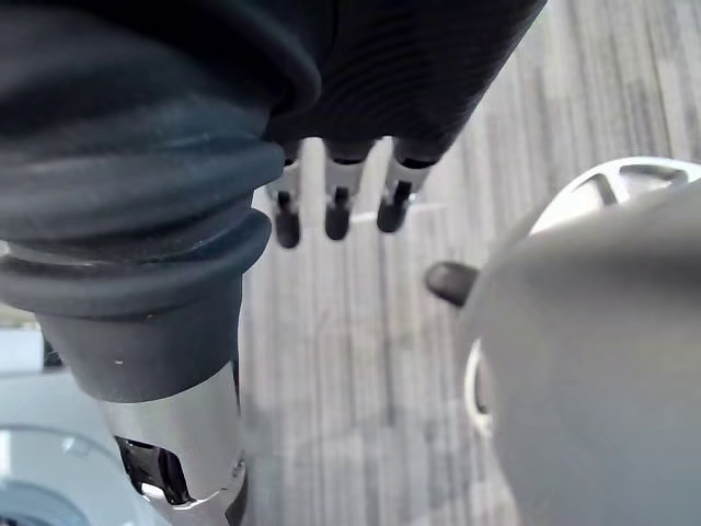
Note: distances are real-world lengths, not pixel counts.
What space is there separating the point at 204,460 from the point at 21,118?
0.062 m

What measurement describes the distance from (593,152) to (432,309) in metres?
0.361

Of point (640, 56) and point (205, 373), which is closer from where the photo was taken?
point (205, 373)

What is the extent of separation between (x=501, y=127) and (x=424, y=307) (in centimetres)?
34.8

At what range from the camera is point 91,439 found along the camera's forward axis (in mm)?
436

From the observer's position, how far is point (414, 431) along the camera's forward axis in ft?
1.916

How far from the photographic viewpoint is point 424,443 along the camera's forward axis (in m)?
0.576

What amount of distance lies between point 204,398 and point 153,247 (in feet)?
0.109

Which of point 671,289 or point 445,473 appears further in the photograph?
point 445,473

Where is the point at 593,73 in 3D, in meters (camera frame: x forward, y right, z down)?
(0.544, 0.418, -0.337)

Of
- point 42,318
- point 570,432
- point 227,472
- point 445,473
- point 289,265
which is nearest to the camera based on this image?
point 42,318

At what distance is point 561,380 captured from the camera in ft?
0.398

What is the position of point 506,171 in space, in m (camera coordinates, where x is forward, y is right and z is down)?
(0.577, 0.288, -0.183)

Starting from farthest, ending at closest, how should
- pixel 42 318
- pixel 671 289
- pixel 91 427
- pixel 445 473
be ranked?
pixel 445 473 > pixel 91 427 > pixel 671 289 > pixel 42 318

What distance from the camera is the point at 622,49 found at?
531 millimetres

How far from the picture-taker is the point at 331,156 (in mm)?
92

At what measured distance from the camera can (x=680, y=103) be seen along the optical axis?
1.622 feet

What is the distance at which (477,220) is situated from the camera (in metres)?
0.585

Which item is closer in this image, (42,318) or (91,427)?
(42,318)

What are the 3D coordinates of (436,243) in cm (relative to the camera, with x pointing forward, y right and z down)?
(60.6, 17.4, -6.0)

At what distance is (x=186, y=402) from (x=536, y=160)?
0.654 metres

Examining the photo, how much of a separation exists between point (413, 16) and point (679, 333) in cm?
11.0

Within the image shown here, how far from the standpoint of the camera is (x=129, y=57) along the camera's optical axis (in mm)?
33
